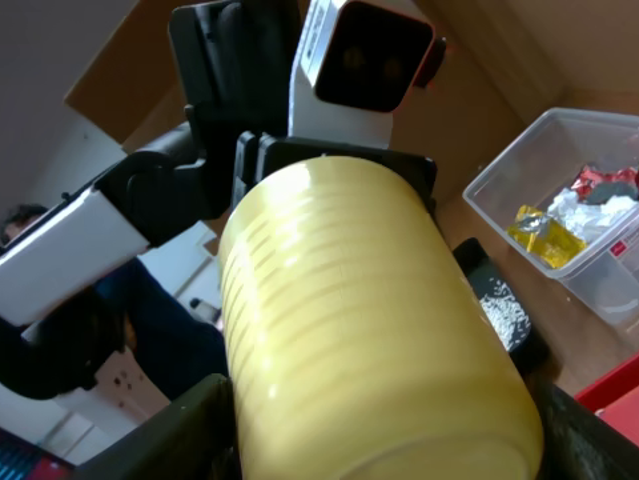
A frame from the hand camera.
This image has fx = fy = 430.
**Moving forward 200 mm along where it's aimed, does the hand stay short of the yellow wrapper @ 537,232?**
Yes.

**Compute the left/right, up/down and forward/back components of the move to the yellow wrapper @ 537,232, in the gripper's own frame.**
180 mm to the right, 127 mm down, 382 mm forward.

